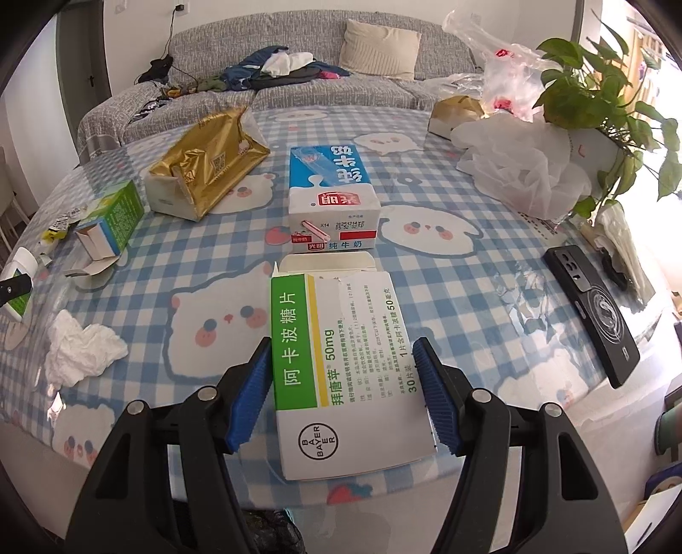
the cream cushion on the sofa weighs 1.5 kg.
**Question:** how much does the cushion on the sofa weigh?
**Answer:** 1.5 kg

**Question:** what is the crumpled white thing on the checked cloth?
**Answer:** a scrunched-up tissue

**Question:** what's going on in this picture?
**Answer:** a black gripper is reaching toward a medicine box on a table with a blue and white checked cloth, with other packages, a phone and a plant around it and a grey sofa behind.

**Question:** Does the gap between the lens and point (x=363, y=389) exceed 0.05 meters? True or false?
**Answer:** True.

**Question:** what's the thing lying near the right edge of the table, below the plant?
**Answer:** it's a black phone lying on the table.

